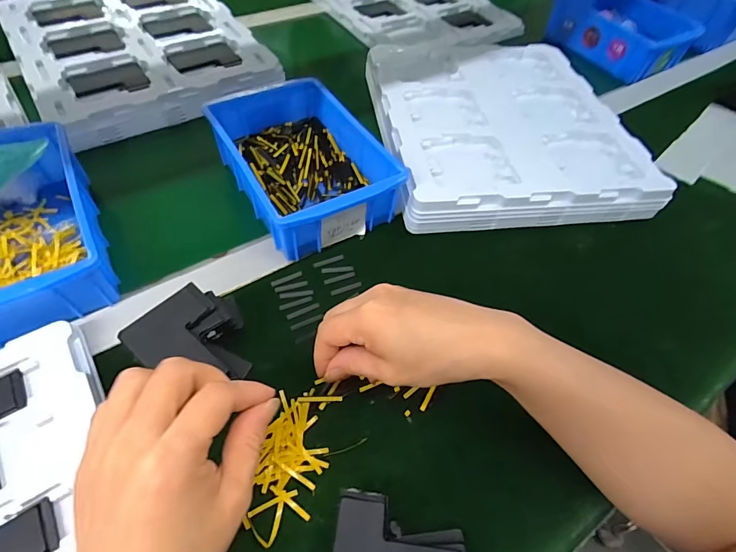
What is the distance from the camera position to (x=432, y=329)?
0.789 ft

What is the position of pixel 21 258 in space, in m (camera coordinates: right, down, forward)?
(-0.307, -0.016, 0.359)

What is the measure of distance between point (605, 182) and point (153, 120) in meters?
0.53

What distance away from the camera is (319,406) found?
0.31m

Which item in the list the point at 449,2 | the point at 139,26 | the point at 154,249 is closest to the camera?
the point at 154,249

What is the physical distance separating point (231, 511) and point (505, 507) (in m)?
0.18

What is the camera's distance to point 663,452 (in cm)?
26.1

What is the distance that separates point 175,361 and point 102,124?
38.2 cm

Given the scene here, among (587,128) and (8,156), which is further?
(587,128)

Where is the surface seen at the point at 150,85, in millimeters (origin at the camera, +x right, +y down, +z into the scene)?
(-269, -235, 501)

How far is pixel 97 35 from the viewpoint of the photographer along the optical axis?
548 millimetres

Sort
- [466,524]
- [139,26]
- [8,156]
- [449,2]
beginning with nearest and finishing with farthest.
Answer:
[466,524] < [8,156] < [139,26] < [449,2]

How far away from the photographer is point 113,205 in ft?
1.55

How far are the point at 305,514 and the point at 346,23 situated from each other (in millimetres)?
726

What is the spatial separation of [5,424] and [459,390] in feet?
1.05

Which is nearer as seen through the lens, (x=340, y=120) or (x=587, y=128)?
(x=340, y=120)

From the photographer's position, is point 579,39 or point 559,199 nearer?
point 559,199

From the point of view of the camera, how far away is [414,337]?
0.24m

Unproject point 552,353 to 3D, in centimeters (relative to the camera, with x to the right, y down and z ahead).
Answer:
(11.5, 4.8, 25.1)

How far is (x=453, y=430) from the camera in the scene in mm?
299

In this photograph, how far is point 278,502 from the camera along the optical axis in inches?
10.57

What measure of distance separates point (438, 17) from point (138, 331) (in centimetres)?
73.0

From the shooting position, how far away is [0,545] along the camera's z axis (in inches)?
9.38
